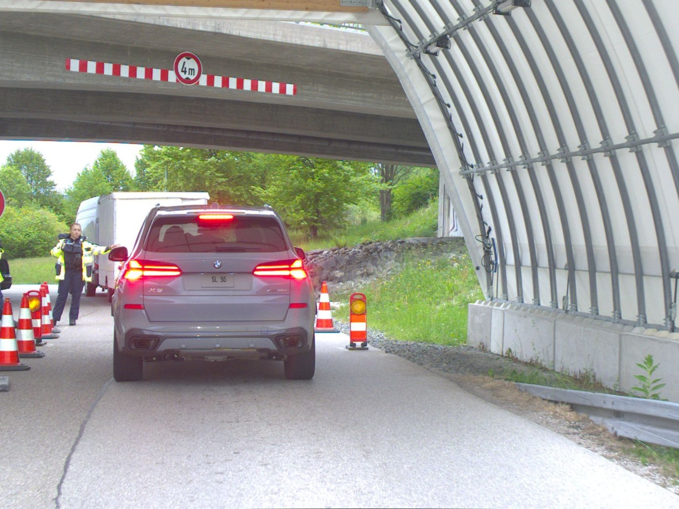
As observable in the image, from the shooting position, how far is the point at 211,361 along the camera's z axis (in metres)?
14.0

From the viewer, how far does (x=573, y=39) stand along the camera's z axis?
1467 centimetres

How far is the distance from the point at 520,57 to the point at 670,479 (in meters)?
8.10

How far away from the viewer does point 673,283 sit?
1426 cm

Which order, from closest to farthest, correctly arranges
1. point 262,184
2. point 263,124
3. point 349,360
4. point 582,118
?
1. point 582,118
2. point 349,360
3. point 263,124
4. point 262,184

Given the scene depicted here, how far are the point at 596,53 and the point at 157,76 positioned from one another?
1923 cm

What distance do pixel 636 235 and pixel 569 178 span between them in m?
1.79

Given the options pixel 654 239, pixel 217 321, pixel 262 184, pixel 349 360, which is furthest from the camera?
pixel 262 184

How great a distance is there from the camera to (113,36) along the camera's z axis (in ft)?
102

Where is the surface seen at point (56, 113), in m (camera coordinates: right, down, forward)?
(-7.10, -3.51, 36.54)

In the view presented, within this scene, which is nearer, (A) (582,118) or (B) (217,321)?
(B) (217,321)

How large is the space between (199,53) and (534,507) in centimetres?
2585

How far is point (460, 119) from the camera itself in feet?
65.7

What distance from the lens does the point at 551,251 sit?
17.9 m

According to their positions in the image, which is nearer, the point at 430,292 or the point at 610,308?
the point at 610,308

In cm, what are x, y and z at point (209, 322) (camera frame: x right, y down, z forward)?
(-120, 62, 1344)

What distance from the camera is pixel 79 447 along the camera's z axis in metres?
10.1

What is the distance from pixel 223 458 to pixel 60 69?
2256 centimetres

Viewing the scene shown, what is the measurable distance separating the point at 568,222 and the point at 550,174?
0.62m

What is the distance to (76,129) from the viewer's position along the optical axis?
1664 inches

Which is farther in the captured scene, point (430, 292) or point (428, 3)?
point (430, 292)

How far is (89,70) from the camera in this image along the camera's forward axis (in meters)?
31.3

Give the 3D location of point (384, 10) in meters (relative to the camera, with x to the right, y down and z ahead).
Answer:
(0.62, -3.32, 19.88)
